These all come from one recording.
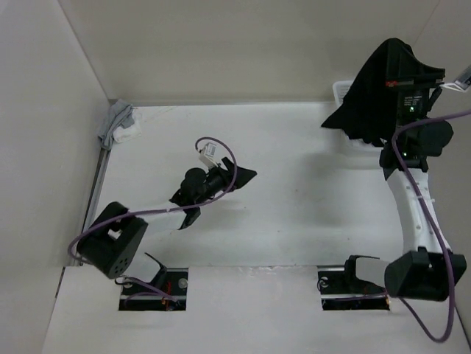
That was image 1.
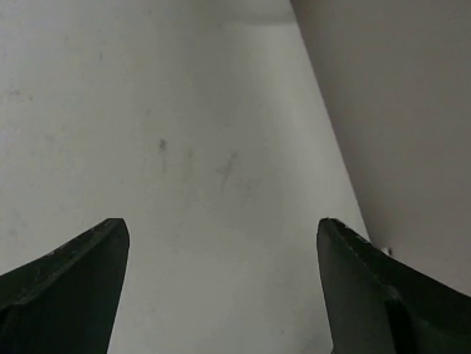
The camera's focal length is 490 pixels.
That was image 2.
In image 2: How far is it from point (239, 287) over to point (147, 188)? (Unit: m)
0.124 m or so.
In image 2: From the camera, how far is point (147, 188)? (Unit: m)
It's 0.330 m away.
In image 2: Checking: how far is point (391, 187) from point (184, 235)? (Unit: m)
Close to 0.467 m.
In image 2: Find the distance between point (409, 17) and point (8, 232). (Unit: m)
About 0.595 m.
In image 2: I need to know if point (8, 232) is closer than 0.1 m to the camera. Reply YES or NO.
NO.
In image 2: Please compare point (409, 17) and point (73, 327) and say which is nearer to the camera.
Should be point (73, 327).
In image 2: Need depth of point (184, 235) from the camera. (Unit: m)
Close to 0.352 m.
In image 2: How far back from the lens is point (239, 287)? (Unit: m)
It's roughly 0.398 m from the lens.
